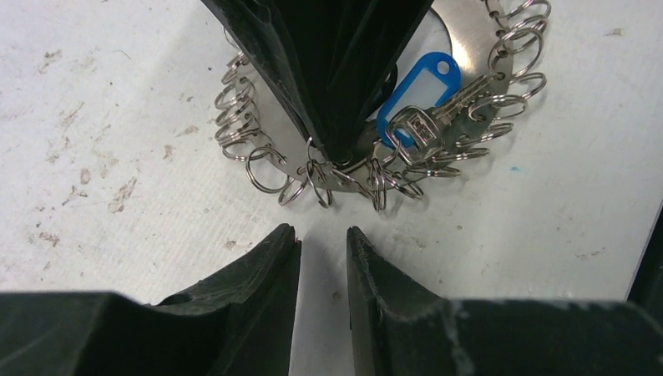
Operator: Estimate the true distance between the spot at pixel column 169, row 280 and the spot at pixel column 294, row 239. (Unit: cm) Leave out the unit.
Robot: 8
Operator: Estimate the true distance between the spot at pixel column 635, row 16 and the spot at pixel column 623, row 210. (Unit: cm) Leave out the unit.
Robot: 9
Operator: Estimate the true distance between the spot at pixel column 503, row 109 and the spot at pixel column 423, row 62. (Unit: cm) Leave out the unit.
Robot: 4
